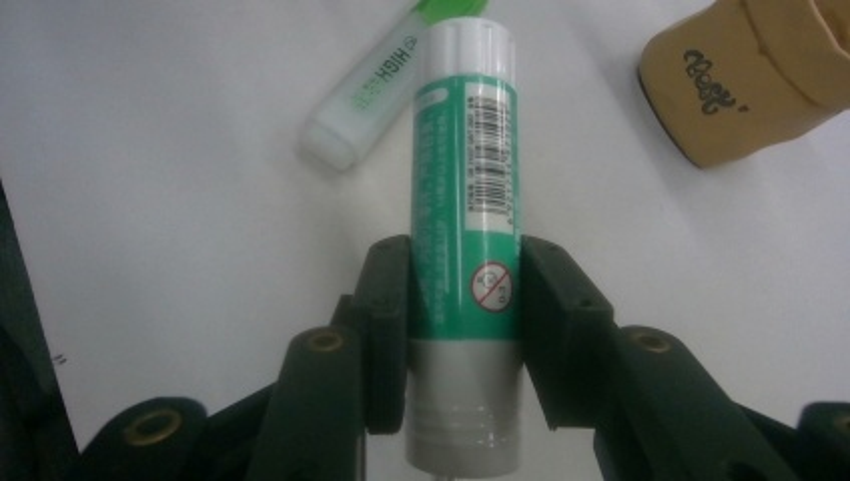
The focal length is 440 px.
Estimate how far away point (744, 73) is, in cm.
18.9
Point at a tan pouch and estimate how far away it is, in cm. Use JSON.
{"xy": [744, 69], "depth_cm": 18.9}
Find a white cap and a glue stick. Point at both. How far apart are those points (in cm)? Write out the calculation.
White cap: at (468, 43), depth: about 8.5 cm
Glue stick: at (464, 345), depth: about 7.4 cm
Difference in the image plane: about 5.7 cm
Depth difference = 8.5 - 7.4 = 1.1 cm
Distance = sqrt(difference in the image plane^2 + depth difference^2) = sqrt(5.7^2 + 1.1^2) = 5.8 cm
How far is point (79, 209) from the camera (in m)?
0.140
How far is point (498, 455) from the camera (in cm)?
7.2
